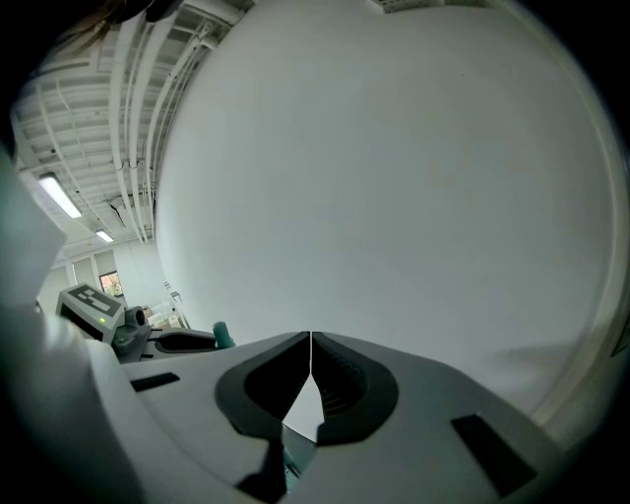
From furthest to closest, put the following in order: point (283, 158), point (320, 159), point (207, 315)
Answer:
point (207, 315), point (283, 158), point (320, 159)

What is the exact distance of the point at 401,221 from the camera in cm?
15.2

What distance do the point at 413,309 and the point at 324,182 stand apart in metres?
0.203

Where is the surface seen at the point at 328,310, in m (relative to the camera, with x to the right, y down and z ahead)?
(0.022, 0.090, 0.232)

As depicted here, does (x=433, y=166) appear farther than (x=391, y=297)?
No

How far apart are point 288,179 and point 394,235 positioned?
0.572 feet

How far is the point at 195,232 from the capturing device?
52.1cm

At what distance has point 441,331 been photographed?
144mm

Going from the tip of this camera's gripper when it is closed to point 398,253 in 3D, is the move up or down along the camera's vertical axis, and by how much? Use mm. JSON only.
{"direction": "up", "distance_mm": 55}

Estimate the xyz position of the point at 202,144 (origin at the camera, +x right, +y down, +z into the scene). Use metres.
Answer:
(-0.397, -0.392, 0.380)

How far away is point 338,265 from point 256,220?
0.607ft

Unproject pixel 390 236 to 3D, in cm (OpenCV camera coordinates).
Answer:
(8.8, -2.1, 16.2)

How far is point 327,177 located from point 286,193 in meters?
0.073

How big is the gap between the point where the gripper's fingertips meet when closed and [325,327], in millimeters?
158

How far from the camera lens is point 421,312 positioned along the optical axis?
15.6cm

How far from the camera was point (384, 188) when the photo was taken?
0.501 feet

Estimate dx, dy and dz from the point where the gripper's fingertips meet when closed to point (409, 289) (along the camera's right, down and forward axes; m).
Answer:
(0.121, -0.010, 0.054)

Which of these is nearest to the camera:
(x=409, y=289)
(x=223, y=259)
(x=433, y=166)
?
(x=433, y=166)

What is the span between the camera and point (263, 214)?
265mm

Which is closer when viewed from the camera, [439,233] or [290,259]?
[439,233]

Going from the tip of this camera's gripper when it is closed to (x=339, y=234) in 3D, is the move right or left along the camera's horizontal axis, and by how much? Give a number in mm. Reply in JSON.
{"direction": "right", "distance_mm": 39}

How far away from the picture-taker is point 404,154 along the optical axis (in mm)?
132

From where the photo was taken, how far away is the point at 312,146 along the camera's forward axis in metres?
0.185

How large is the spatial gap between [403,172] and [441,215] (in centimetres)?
6.2

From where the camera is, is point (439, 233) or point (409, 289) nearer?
point (439, 233)

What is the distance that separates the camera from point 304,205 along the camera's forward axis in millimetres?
214

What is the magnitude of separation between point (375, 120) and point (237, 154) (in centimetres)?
29.1
